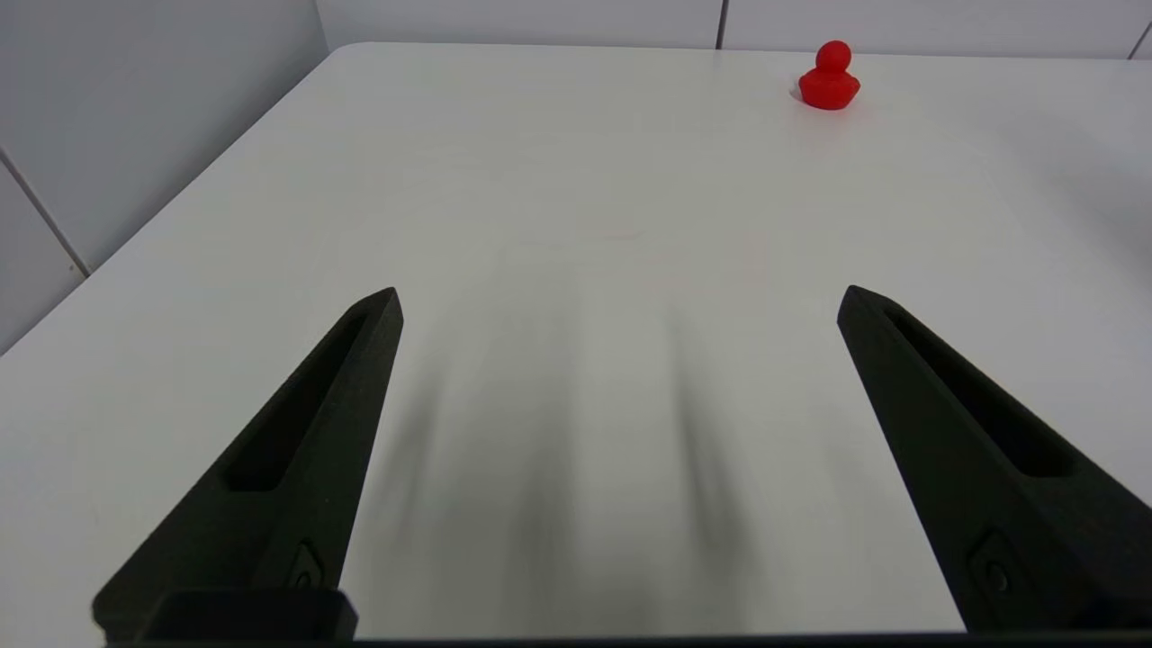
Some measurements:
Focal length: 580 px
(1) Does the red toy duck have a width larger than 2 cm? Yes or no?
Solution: Yes
